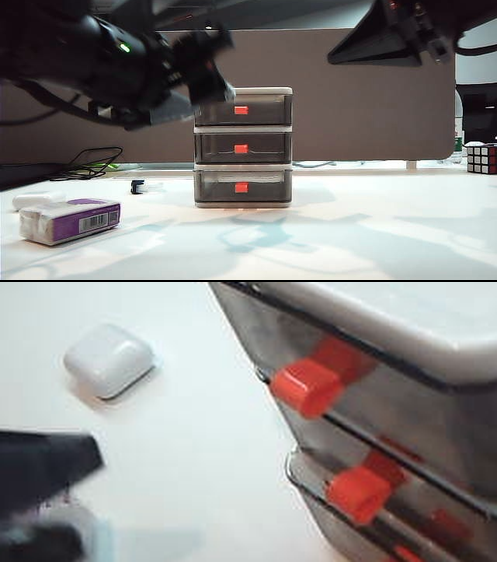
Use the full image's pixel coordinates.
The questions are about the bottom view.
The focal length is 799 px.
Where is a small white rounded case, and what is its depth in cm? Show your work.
Location: (110, 360)
Edges: (84, 384), (133, 336)
Size in the image = √((133 − 84)² + (384 − 336)²) = 69 px
Real size ≈ 4.1 cm
Distance from the camera = focal length × real size / size in the image = 799 × 4.1 / 69 = 47.5 cm
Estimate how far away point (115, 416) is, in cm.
46.6
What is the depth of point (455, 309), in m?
0.186
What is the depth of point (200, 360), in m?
0.481
